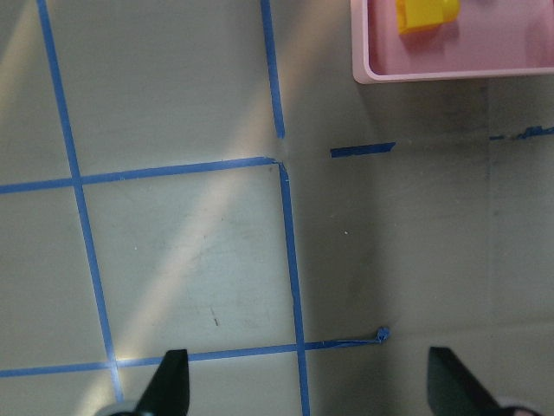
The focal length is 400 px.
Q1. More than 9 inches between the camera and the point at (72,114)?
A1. Yes.

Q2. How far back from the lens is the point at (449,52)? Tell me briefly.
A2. Maybe 17.2 inches.

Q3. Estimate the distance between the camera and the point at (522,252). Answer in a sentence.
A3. The camera is 19.0 inches from the point at (522,252).

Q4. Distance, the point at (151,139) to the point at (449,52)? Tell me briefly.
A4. Roughly 13.6 inches.

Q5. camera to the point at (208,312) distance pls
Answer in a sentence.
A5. It's roughly 19.6 inches from the lens.

